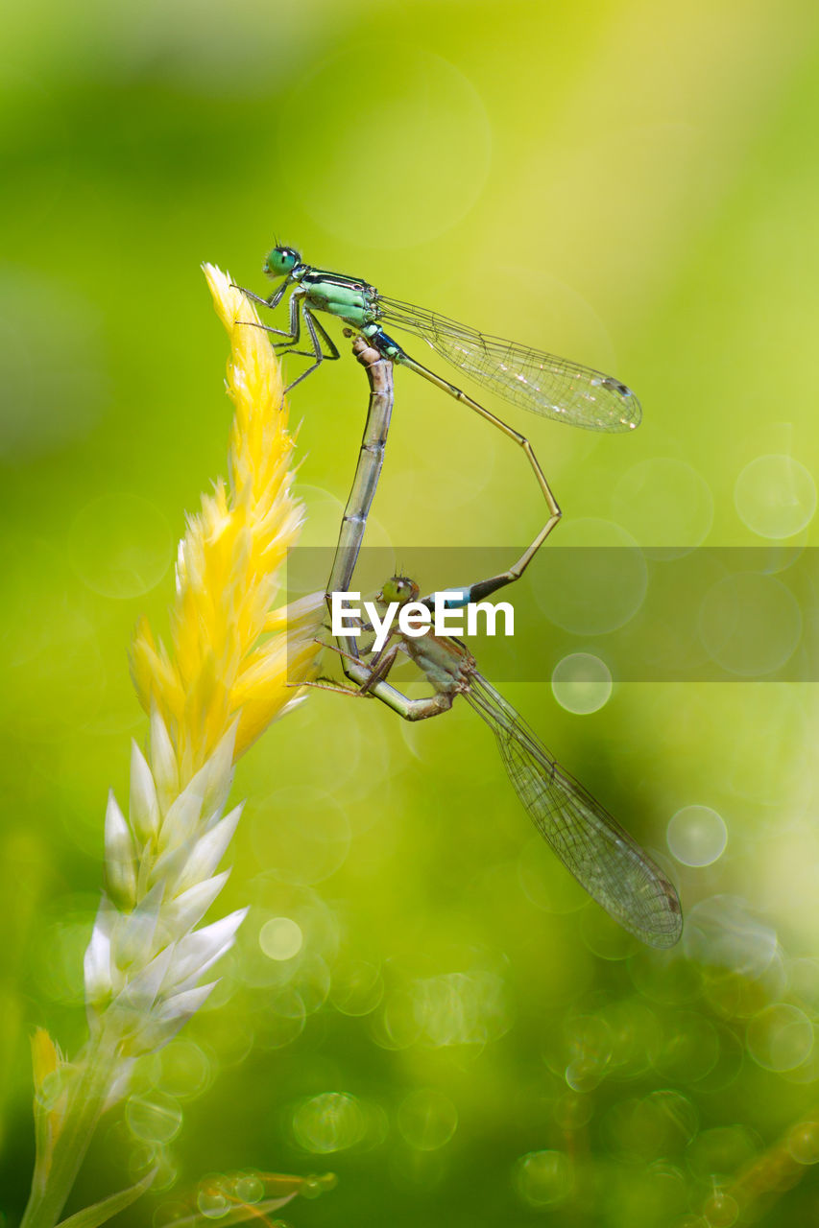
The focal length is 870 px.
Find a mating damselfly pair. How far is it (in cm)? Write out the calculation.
Location: (437, 653)
Edge pixels: (363, 280), (648, 943)
Size in pixels = √((648 - 363)² + (943 - 280)²) = 722 px
True size ≈ 3.8 cm
Distance from the camera = focal length · true size / size in pixels = 870 · 3.8 / 722 = 4.6 cm
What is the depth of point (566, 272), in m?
0.06
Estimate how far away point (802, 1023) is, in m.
0.05
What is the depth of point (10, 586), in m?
0.04
